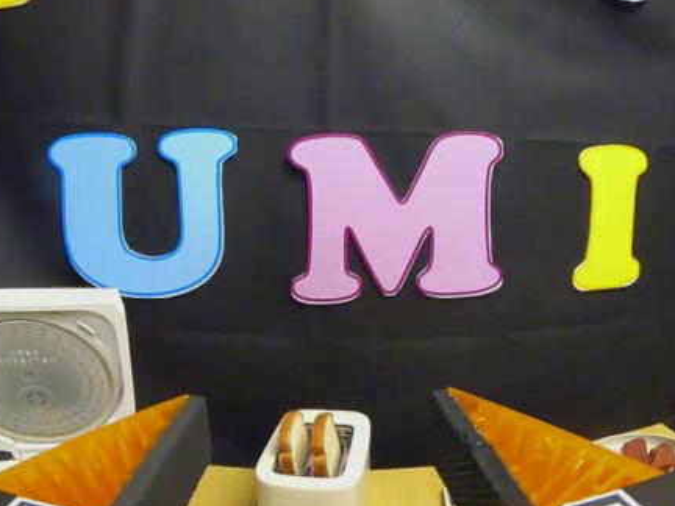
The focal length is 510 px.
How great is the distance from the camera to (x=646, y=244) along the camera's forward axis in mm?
841

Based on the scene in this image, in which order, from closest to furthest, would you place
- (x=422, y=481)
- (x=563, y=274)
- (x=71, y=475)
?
1. (x=71, y=475)
2. (x=422, y=481)
3. (x=563, y=274)

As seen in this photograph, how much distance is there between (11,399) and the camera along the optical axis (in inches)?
18.78

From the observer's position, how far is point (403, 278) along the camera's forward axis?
824 mm

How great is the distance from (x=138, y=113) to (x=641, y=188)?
0.932 meters

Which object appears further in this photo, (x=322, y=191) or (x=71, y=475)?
(x=322, y=191)

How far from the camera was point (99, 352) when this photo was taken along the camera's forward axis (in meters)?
0.513

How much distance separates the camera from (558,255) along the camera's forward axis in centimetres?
83.2

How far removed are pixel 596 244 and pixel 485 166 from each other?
10.89 inches

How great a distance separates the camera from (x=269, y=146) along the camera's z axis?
787 mm

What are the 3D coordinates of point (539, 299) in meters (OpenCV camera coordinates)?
(0.359, 0.103, 0.841)

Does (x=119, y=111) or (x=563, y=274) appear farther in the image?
(x=563, y=274)

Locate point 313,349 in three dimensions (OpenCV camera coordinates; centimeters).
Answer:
(-3.9, 18.6, 83.4)

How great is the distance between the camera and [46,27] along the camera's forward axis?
0.708 m

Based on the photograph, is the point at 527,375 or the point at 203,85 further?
the point at 527,375

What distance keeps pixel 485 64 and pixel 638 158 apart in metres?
0.366

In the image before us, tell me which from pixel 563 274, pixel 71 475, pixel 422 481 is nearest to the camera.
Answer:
pixel 71 475

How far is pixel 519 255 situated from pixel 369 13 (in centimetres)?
54.3

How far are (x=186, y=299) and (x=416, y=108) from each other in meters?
0.529

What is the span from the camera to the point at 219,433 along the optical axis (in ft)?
2.782

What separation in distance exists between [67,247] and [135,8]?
0.498 metres

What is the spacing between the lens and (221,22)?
0.752m

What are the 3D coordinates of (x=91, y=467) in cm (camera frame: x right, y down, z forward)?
(-5.8, 6.3, 10.3)
